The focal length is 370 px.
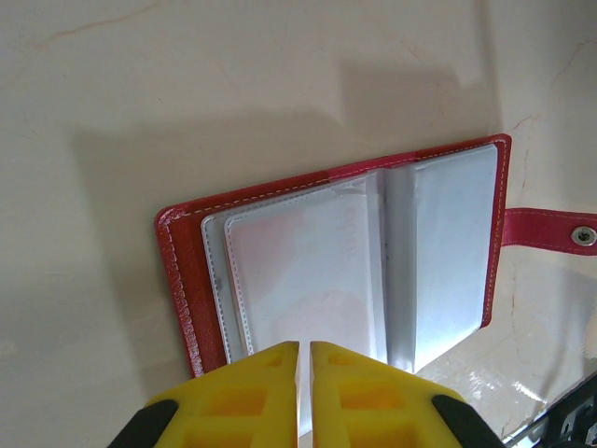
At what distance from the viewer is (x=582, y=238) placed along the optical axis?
6.84 inches

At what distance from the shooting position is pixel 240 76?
0.106 metres

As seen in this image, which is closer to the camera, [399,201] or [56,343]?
[56,343]

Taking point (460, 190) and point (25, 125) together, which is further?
point (460, 190)

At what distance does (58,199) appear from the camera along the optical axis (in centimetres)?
9.0

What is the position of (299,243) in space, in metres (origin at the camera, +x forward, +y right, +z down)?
(0.120, 0.000, 0.006)

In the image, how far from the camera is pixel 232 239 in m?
0.109

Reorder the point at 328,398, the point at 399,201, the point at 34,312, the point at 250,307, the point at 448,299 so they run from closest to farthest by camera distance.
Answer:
1. the point at 328,398
2. the point at 34,312
3. the point at 250,307
4. the point at 399,201
5. the point at 448,299

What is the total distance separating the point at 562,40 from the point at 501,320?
15.5cm

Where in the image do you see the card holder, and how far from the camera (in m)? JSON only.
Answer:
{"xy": [185, 271], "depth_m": 0.107}

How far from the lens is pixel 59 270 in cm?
9.4

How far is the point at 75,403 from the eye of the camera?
104mm

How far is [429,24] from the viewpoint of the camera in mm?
137

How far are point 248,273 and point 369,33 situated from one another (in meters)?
0.090

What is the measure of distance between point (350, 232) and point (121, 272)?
7.4 centimetres

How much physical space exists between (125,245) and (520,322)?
240 millimetres

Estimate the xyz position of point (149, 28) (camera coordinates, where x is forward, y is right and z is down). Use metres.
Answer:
(0.092, -0.038, -0.049)

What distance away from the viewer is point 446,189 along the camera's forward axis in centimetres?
14.7
